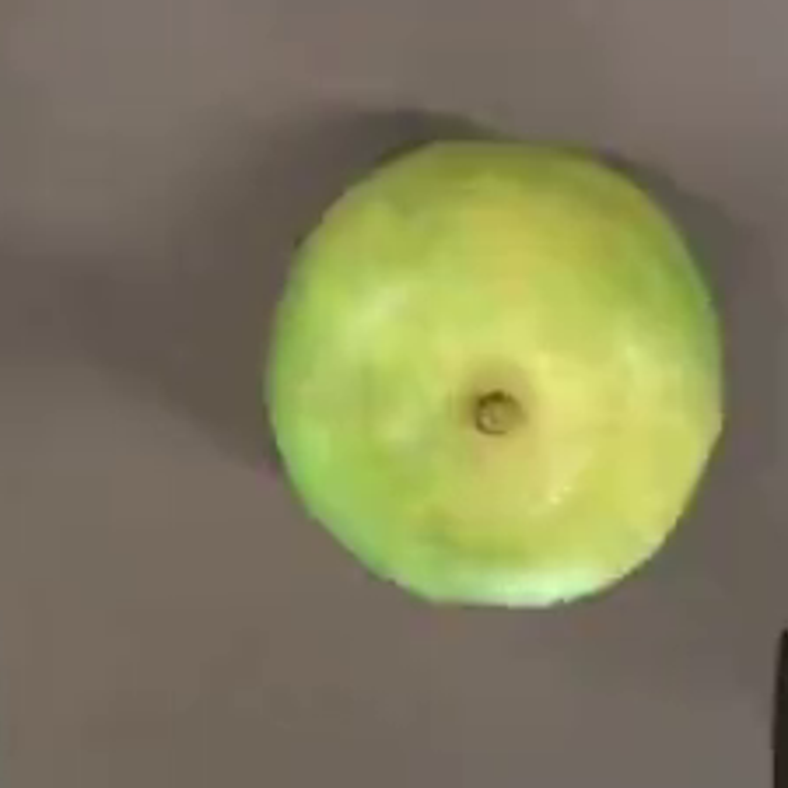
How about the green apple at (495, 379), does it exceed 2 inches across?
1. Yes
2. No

1.

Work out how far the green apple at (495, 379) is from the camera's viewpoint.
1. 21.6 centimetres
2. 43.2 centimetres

1.

